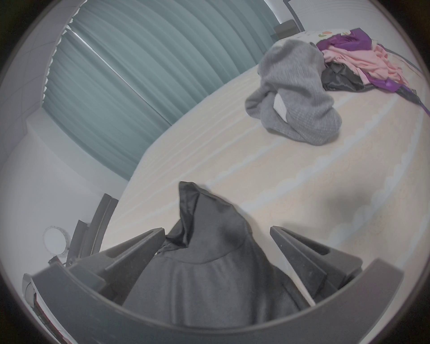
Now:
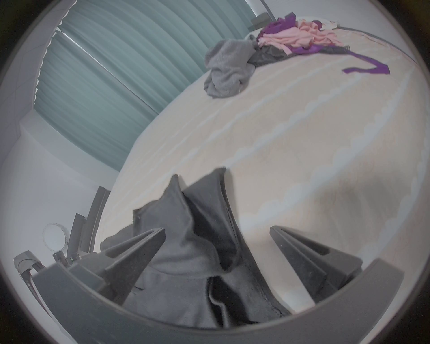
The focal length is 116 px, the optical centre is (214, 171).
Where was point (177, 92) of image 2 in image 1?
[193, 102]
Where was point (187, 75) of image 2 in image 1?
[205, 85]
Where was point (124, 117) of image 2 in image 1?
[134, 125]
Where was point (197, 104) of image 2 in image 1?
[237, 134]
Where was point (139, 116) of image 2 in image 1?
[150, 126]
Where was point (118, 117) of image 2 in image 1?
[128, 124]
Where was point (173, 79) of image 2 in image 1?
[190, 88]
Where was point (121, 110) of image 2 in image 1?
[131, 117]
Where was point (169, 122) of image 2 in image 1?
[188, 149]
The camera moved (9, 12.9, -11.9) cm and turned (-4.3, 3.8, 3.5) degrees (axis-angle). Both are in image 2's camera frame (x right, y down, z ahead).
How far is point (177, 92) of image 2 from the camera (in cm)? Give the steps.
Match in image 1: (193, 102)
Lens distortion: too large to triangulate
Depth ≈ 121.2 cm
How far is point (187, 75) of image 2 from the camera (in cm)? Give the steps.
Match in image 1: (205, 85)
Lens distortion: too large to triangulate
Depth ≈ 108.2 cm
